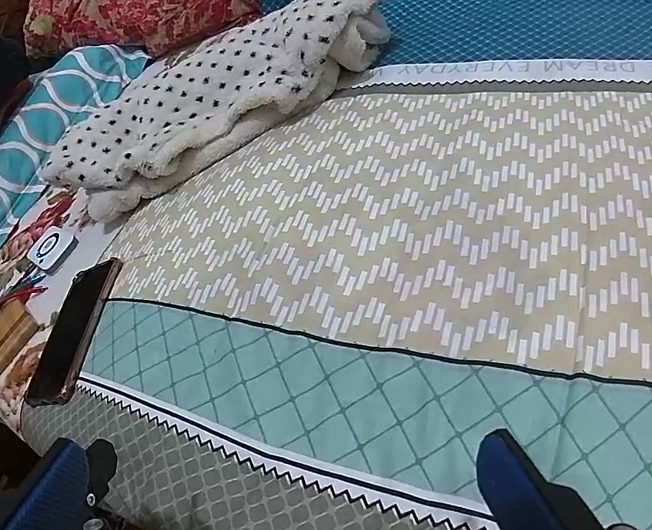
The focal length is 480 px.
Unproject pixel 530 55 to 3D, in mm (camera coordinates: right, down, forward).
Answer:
(217, -222, 428)

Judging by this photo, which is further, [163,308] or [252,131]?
[252,131]

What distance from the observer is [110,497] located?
0.296m

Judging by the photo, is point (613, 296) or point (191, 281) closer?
point (613, 296)

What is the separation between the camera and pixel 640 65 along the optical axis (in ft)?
1.172

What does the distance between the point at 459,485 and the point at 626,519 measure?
9.2cm

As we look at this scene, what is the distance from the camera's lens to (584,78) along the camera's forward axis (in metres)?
0.377

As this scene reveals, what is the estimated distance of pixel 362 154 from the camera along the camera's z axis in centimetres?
41.1

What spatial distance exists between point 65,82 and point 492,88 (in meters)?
0.750

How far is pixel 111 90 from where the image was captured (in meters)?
0.821

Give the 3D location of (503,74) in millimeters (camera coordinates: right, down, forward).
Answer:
(179, -192, 424)

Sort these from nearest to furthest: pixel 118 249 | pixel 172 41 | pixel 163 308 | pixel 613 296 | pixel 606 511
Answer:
pixel 606 511 → pixel 613 296 → pixel 163 308 → pixel 118 249 → pixel 172 41

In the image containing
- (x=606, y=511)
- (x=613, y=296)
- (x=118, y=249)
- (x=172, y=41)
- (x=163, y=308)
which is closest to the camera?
(x=606, y=511)

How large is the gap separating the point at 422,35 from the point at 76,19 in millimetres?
755

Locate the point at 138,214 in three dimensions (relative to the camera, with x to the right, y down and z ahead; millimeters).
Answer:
(-211, -61, 508)

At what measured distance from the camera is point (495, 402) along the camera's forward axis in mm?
240

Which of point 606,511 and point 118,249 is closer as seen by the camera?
point 606,511

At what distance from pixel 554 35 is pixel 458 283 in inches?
13.55

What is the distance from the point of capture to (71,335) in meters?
0.407

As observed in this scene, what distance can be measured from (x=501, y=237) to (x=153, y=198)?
1.247 ft

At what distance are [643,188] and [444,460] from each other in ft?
0.775

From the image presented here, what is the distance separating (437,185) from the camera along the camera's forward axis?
1.196 ft

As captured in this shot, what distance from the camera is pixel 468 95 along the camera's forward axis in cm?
42.2
